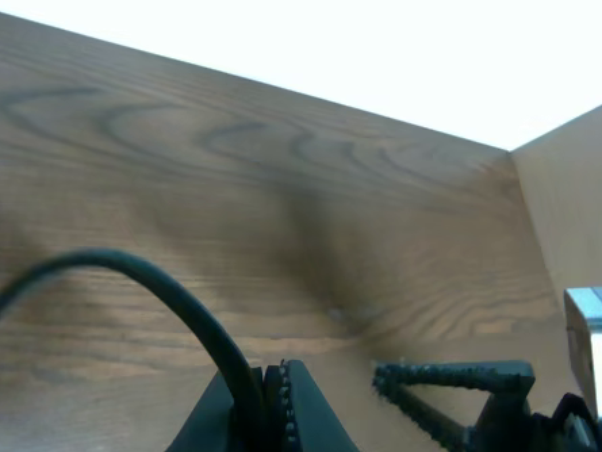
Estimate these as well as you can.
Of the spot at pixel [250, 263] and the spot at pixel [37, 275], the one farther from the camera is the spot at pixel [250, 263].
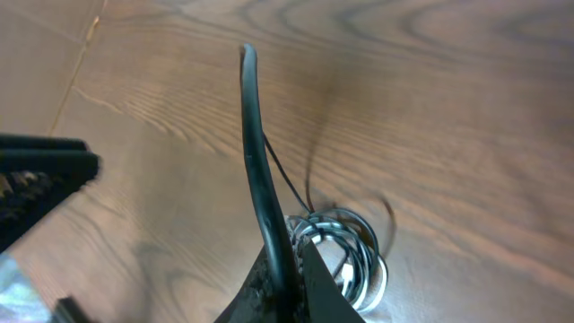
Of the spot at pixel [488, 86] and the spot at pixel [235, 167], the one farther from the camera is the spot at pixel [235, 167].
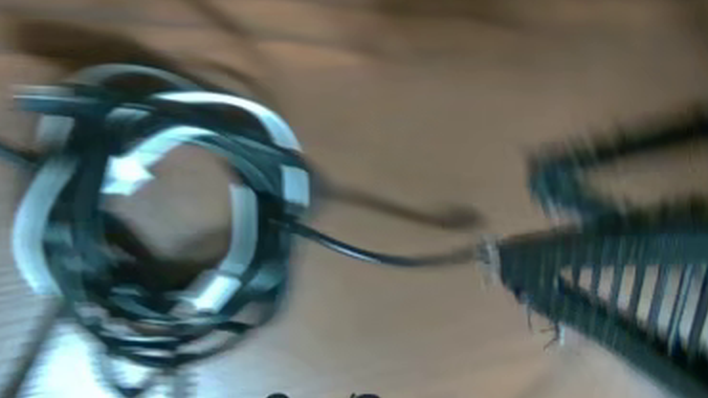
Of the spot at pixel [62, 41] and the spot at pixel [280, 64], the one farther from the camera is the spot at pixel [280, 64].
